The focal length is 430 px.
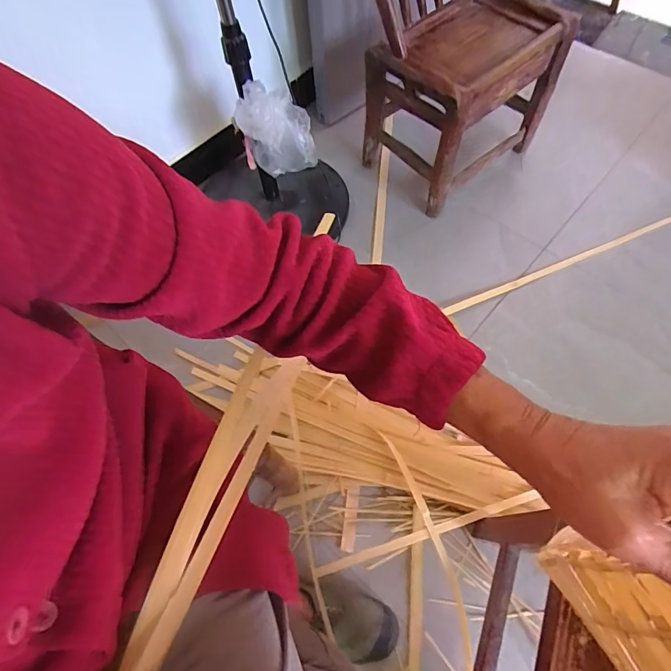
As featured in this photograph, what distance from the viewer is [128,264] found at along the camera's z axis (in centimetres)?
22.1

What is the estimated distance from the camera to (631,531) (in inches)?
8.12

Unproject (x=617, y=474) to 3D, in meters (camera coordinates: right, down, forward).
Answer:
(0.142, 0.070, 0.217)

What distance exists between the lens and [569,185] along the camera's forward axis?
3.422 feet

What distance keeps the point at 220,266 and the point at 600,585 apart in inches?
13.55

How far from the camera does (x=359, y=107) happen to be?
1198 millimetres

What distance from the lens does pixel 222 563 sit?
0.308 meters

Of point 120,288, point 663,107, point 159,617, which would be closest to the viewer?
point 120,288

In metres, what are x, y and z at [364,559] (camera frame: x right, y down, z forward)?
(0.047, 0.364, 0.700)

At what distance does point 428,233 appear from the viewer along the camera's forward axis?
1.043 metres

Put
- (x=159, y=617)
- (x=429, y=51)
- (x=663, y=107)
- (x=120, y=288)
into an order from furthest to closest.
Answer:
(x=663, y=107)
(x=429, y=51)
(x=159, y=617)
(x=120, y=288)

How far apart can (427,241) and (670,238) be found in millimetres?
543

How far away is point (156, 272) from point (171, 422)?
17.7cm

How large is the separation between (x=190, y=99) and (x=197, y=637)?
108.3 centimetres

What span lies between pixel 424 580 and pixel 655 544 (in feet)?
1.916

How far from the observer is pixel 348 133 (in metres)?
1.251

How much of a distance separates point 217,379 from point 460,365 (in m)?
0.714

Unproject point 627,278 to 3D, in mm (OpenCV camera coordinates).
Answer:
(638, -124, 941)

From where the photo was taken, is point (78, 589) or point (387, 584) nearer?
point (78, 589)

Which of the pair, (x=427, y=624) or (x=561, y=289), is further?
(x=561, y=289)

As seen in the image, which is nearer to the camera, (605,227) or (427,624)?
(427,624)

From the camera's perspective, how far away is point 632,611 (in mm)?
285

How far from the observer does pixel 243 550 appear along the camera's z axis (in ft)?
1.074
